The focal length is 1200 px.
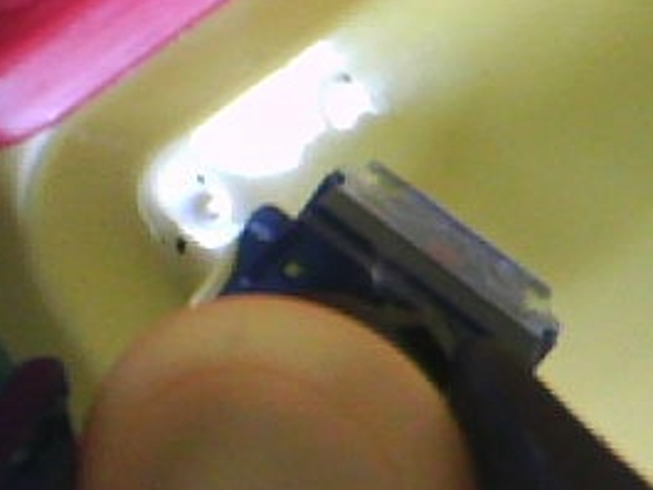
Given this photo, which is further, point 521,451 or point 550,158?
point 550,158

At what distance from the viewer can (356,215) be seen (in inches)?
5.44

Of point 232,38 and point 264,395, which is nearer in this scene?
point 264,395

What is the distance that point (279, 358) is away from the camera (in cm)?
10.4

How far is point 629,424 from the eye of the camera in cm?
21.6

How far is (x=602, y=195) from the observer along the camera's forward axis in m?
0.210

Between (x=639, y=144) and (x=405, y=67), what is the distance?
0.137ft

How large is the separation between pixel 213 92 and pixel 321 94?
19 mm

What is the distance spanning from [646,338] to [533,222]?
0.027 m

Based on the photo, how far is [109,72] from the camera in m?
0.188

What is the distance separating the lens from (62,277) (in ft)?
0.647

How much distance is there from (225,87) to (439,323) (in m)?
0.089

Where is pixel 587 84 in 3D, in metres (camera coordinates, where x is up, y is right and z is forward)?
(0.028, 0.045, 0.208)

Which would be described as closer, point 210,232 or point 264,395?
point 264,395

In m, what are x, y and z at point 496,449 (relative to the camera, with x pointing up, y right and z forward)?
(-0.016, 0.013, 0.099)

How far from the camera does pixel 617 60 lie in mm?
207

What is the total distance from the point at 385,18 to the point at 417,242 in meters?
0.078

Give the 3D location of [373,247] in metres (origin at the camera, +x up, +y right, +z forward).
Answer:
(0.000, 0.005, 0.136)

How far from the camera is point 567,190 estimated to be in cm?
21.1

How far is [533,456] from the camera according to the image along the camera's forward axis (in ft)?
0.308
